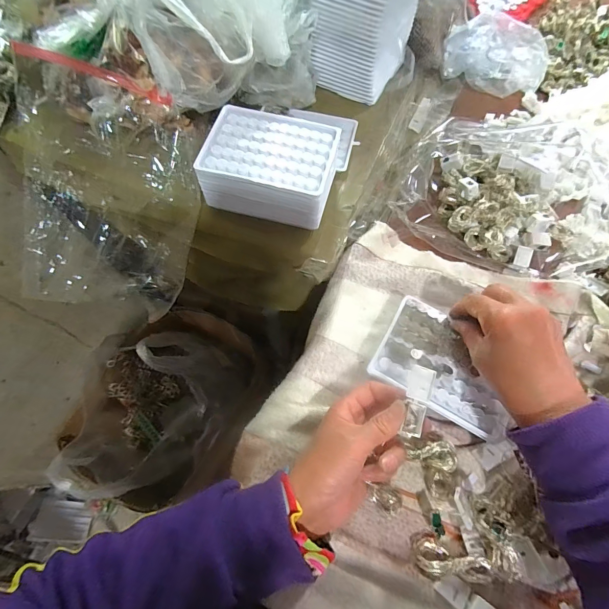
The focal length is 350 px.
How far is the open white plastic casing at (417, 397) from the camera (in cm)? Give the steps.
Opposite edges: (423, 367), (405, 439)
True span ≈ 6.1 cm
Span in pixels = √((423 - 405)² + (439 - 367)²) = 74 px
Distance from the camera = focal length × true span / span in pixels = 350 × 6.1 / 74 = 28.9 cm
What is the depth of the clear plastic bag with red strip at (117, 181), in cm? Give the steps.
Opposite edges: (13, 42), (155, 319)
True span ≈ 36.0 cm
Span in pixels = √((155 - 13)² + (319 - 42)²) = 311 px
Distance from the camera = focal length × true span / span in pixels = 350 × 36.0 / 311 = 40.5 cm
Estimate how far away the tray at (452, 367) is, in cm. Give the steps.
Opposite edges: (374, 354), (508, 424)
True span ≈ 14.6 cm
Span in pixels = √((508 - 374)² + (424 - 354)²) = 151 px
Distance from the camera = focal length × true span / span in pixels = 350 × 14.6 / 151 = 33.8 cm
